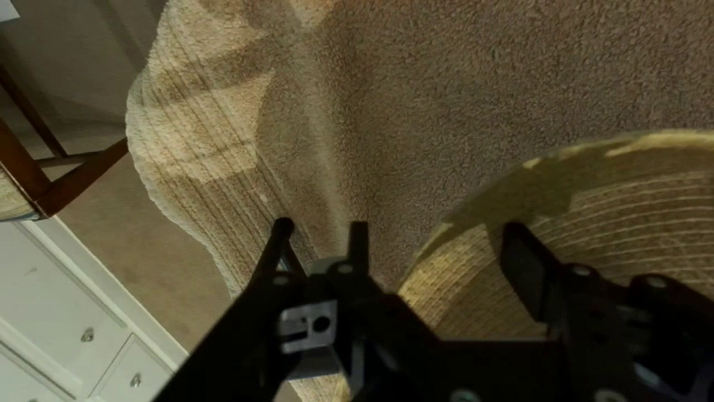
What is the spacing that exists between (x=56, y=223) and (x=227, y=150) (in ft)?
4.721

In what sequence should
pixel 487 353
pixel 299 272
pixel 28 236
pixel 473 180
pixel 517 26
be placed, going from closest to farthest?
pixel 487 353
pixel 517 26
pixel 473 180
pixel 299 272
pixel 28 236

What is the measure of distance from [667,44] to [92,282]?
171.1cm

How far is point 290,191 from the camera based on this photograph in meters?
0.324

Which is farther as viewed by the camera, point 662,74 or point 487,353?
point 662,74

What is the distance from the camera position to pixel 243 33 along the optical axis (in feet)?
0.845

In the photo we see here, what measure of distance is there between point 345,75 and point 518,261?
17.0cm

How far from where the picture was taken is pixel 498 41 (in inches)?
9.87

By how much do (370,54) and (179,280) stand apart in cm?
148.3

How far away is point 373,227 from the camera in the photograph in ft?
1.085

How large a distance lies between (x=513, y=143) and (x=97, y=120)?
126.9 cm

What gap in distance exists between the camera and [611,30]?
24.3cm

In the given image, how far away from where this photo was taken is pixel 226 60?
0.269 m

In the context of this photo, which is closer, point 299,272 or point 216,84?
point 216,84

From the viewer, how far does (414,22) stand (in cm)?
24.8

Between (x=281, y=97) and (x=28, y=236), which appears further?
(x=28, y=236)

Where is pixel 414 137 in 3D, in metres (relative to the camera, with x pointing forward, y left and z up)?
(0.288, -0.038, 0.046)

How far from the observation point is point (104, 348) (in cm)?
144.3

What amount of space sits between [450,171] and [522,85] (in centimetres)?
7.5

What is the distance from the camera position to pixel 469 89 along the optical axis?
268 mm

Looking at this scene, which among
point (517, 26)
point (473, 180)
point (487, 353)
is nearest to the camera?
point (487, 353)

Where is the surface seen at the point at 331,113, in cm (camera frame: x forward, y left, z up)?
(28.2, 2.0, 6.1)

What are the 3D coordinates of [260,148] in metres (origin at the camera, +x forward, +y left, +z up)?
(0.304, 0.074, 0.040)
